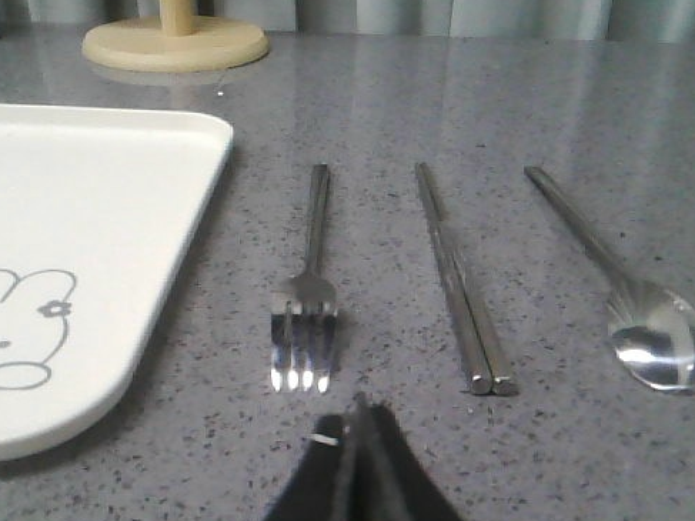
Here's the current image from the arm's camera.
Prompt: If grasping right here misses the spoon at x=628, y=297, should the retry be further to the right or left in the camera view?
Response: right

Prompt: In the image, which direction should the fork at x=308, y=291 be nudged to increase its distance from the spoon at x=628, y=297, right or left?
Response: left

